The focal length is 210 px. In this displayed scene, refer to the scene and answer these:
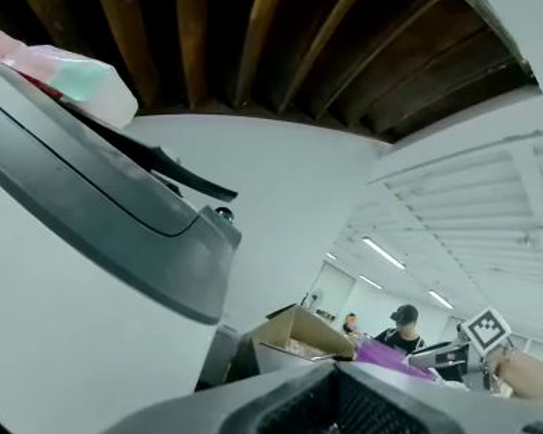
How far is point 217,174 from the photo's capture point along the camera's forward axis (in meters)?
1.406

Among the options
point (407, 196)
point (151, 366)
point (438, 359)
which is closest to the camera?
point (151, 366)

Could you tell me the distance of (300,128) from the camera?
152.1 cm

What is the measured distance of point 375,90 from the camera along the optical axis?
113.0 centimetres

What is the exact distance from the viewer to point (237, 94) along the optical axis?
123.8cm

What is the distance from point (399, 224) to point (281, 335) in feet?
9.027

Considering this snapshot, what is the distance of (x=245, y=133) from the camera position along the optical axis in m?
1.445

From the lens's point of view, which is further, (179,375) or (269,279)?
(269,279)

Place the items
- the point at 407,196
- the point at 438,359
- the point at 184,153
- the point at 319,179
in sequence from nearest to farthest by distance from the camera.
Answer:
the point at 438,359 → the point at 184,153 → the point at 319,179 → the point at 407,196

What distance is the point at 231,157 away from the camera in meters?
1.429

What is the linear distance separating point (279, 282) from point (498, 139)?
1.781 m

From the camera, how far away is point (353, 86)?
122.0 centimetres

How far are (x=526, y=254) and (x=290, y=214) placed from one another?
111.56 inches

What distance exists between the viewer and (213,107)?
1.378 m

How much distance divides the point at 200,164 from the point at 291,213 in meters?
0.679

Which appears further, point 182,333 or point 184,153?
point 184,153

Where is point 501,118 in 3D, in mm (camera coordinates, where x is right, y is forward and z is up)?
(1213, 721, 658)

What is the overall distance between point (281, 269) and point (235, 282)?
0.336m

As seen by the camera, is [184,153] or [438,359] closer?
[438,359]

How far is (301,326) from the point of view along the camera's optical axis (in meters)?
1.008

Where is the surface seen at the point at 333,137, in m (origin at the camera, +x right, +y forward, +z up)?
(0.454, 1.586, 0.629)

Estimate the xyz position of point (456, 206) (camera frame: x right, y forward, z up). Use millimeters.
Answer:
(1999, 1773, 211)

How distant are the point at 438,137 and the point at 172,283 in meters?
1.701
